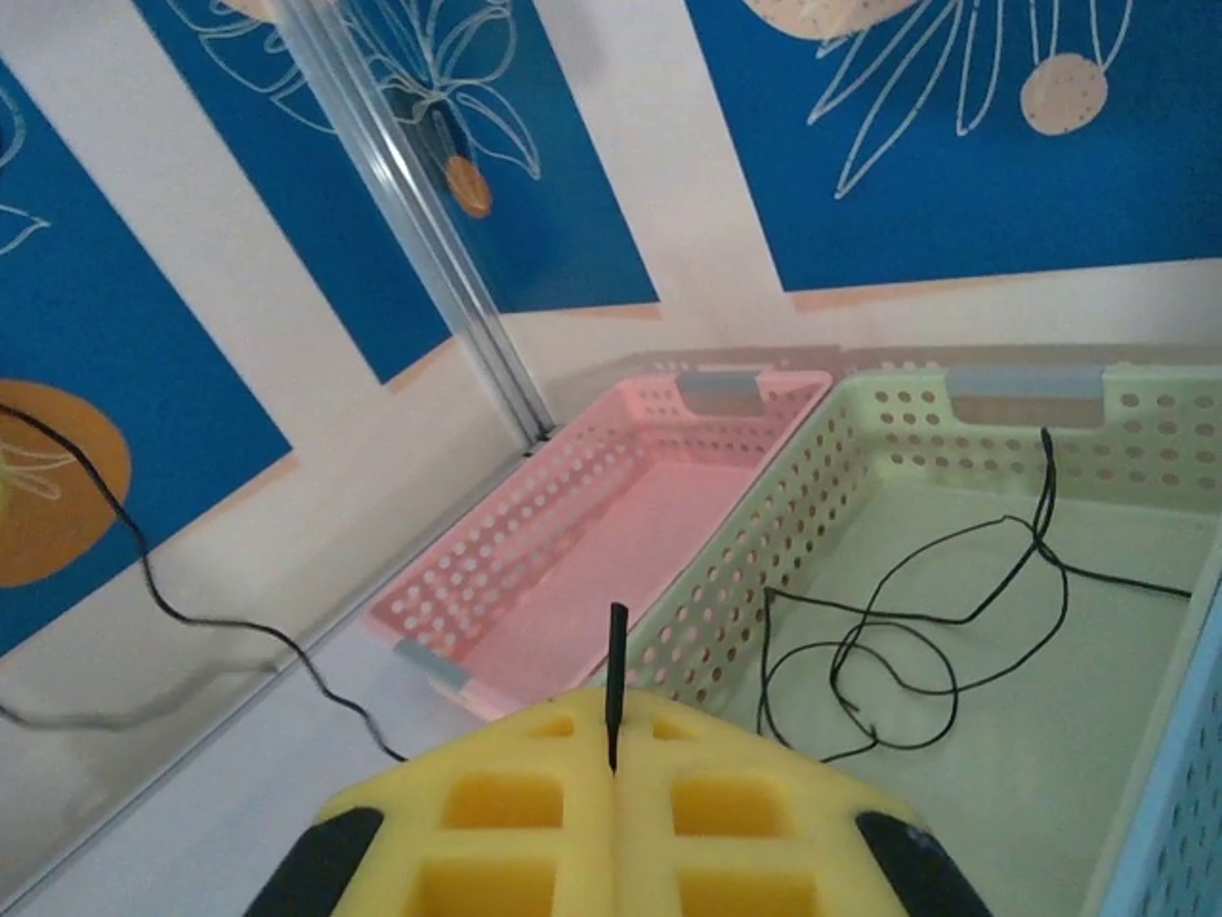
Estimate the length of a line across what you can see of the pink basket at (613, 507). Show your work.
Actual span ≈ 29.7 cm
Opposite edges: (433, 679), (774, 372)
Span in the image = √((774 − 433)² + (679 − 372)²) = 459 px
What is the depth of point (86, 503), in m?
0.615
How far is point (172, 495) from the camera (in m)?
0.656
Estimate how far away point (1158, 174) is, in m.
0.337
